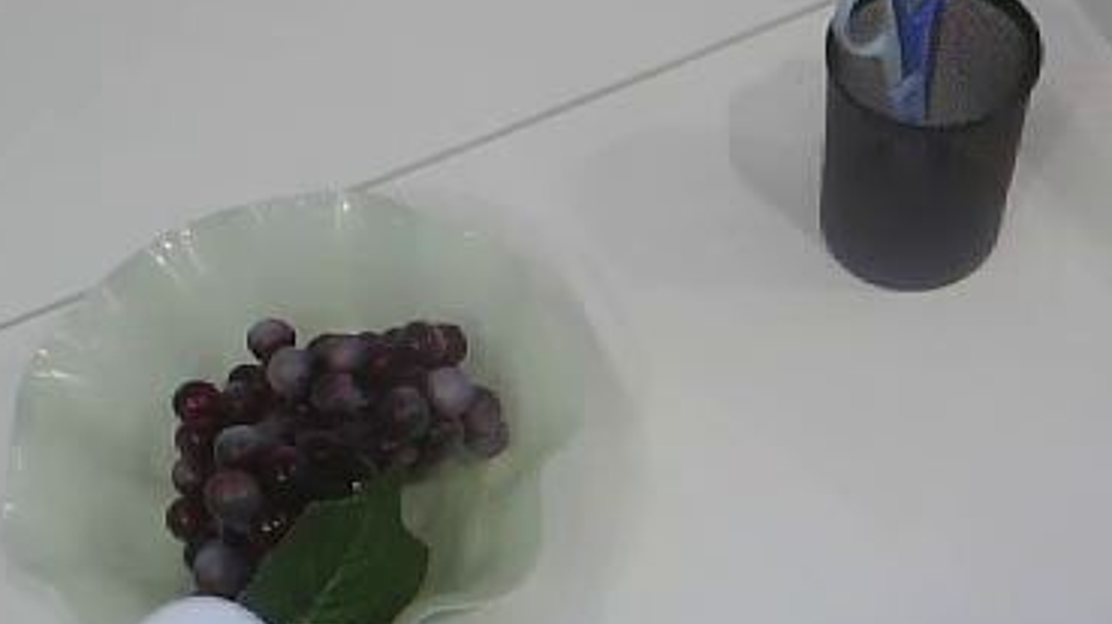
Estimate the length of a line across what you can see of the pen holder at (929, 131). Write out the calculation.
Physical span ≈ 7.4 cm
Edge pixels: (826, 127), (1019, 134)
Span in the image = √((1019 - 826)² + (134 - 127)²) = 193 px
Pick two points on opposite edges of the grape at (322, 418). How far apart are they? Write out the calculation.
Physical span ≈ 13.3 cm
Edge pixels: (169, 504), (465, 340)
Span in the image = √((465 - 169)² + (504 - 340)²) = 338 px
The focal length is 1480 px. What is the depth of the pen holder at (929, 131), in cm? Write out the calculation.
Depth = focal length · physical span / span in the image = 1480 · 7.4 / 193 = 56.7 cm
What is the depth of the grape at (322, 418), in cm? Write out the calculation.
Depth = focal length · physical span / span in the image = 1480 · 13.3 / 338 = 58.2 cm
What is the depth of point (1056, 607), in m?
0.568
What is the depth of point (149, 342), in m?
0.607
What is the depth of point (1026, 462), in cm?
59.8
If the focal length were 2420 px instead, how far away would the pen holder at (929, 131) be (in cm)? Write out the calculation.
Depth = focal length · physical span / span in the image = 2420 · 7.4 / 193 = 92.8 cm
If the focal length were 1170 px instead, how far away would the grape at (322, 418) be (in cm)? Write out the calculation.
Depth = focal length · physical span / span in the image = 1170 · 13.3 / 338 = 46.0 cm
